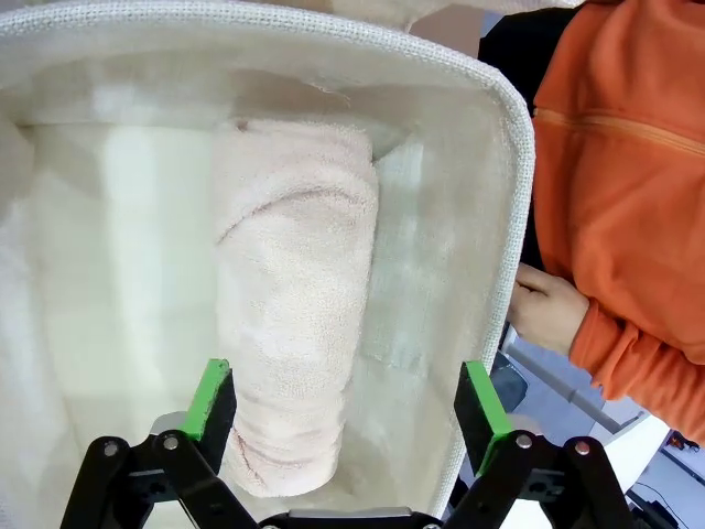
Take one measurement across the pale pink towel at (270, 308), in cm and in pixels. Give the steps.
Actual size ≈ 6.6 cm
Edge pixels: (217, 308), (364, 308)
Size in pixels = 364 − 217 = 147 px
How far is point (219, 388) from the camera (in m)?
0.120
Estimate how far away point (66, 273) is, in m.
0.177
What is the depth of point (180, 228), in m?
0.198
